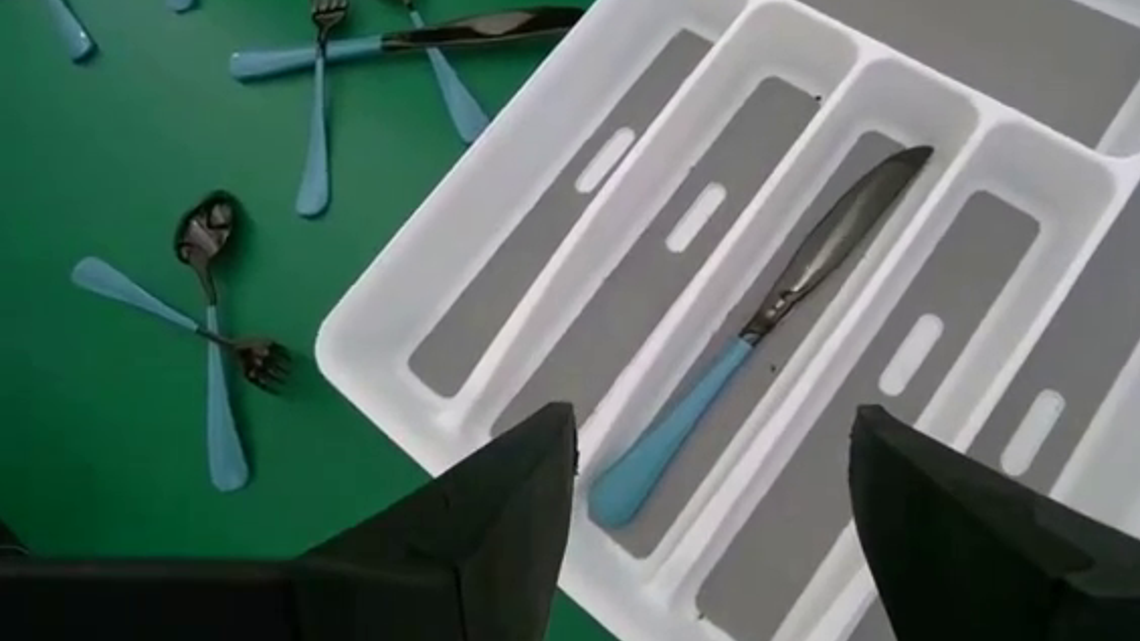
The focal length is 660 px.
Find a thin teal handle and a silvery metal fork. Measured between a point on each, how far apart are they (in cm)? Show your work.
Thin teal handle: pixel (621, 490), depth ≈ 28.5 cm
Silvery metal fork: pixel (330, 3), depth ≈ 39.0 cm
Difference in the image plane ≈ 31.8 cm
Depth difference = 39.0 − 28.5 = 10.5 cm
Straight-line distance = √(difference in the image plane² + depth difference²) = √(31.8² + 10.5²) = 33.5 cm
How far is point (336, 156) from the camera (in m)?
0.363
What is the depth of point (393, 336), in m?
0.308
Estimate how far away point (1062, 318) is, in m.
0.286
